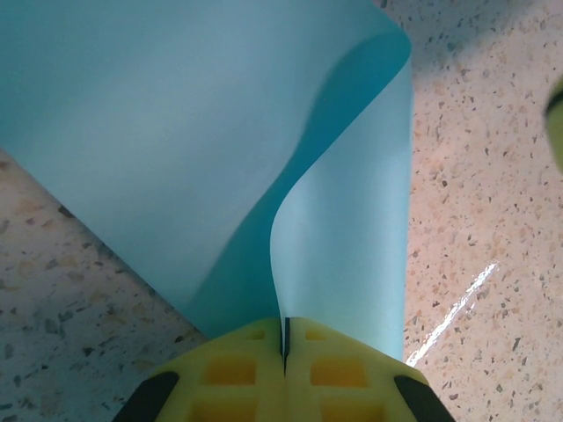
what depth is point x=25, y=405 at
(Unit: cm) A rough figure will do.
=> Estimated at 8 cm.
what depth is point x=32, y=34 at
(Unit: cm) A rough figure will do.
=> Estimated at 7 cm.
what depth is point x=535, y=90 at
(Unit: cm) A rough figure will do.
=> Estimated at 13 cm.
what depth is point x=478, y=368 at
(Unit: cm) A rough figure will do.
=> Estimated at 12 cm.
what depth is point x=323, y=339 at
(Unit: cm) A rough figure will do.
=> Estimated at 8 cm.
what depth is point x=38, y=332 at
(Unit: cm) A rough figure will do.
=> Estimated at 8 cm.
